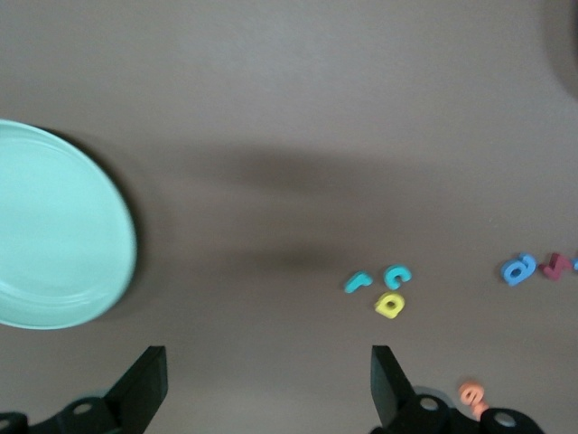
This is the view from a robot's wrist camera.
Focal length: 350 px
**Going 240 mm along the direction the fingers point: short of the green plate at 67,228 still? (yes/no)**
No

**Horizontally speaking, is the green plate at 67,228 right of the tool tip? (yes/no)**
No

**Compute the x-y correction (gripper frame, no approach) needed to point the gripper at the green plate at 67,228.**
203 mm left, 41 mm up

